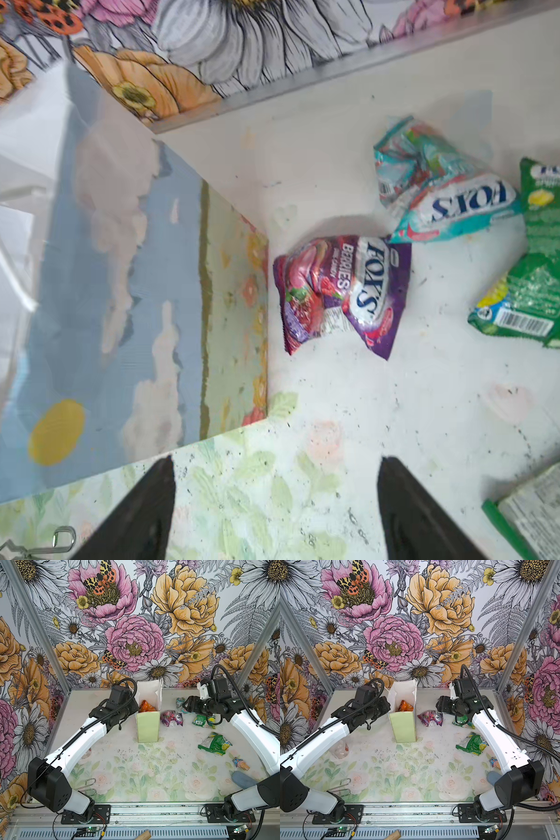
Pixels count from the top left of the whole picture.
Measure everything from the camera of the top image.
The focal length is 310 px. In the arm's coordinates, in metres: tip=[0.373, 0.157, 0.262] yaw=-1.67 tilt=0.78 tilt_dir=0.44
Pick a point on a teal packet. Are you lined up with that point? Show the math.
Teal packet: pixel (442, 204)
Spot straight below the gripper: (385, 392)
Error right in the picture ≈ 0.064 m
Error up in the picture ≈ 0.149 m
Picture right, in the arm's axes = (cos(yaw), sin(yaw)) = (cos(-1.67), sin(-1.67)) = (-0.099, -0.995)
Picture up, in the arm's axes = (-sin(yaw), cos(yaw)) = (0.995, -0.099)
Move = error right × picture right + error up × picture up = 0.064 × (-0.099, -0.995) + 0.149 × (0.995, -0.099) = (0.142, -0.078) m
New position = tip + move = (0.373, 0.157) + (0.142, -0.078) = (0.515, 0.079) m
Distance to move = √(0.142² + (-0.078)²) = 0.162 m
Lined up (within 0.02 m)? 0.162 ≥ 0.02, so no
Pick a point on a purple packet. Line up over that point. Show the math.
Purple packet: pixel (341, 291)
Spot straight below the gripper: (385, 392)
Error right in the picture ≈ -0.024 m
Error up in the picture ≈ 0.089 m
Picture right, in the arm's axes = (cos(yaw), sin(yaw)) = (cos(-1.67), sin(-1.67)) = (-0.099, -0.995)
Picture up, in the arm's axes = (-sin(yaw), cos(yaw)) = (0.995, -0.099)
Move = error right × picture right + error up × picture up = -0.024 × (-0.099, -0.995) + 0.089 × (0.995, -0.099) = (0.091, 0.015) m
New position = tip + move = (0.373, 0.157) + (0.091, 0.015) = (0.464, 0.172) m
Distance to move = √(0.091² + 0.015²) = 0.092 m
Already lined up (within 0.02 m)? 0.092 ≥ 0.02, so no
